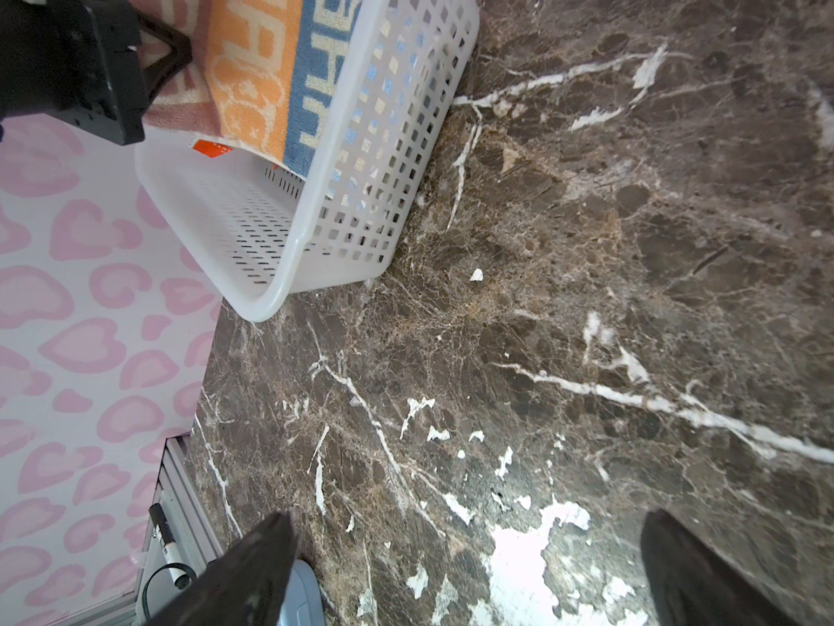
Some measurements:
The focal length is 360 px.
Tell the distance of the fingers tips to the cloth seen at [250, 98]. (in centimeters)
Approx. 34.1 cm.
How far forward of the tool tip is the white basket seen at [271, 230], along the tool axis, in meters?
Approx. 0.265 m.
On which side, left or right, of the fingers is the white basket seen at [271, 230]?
Left.
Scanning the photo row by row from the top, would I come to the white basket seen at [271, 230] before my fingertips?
Yes.
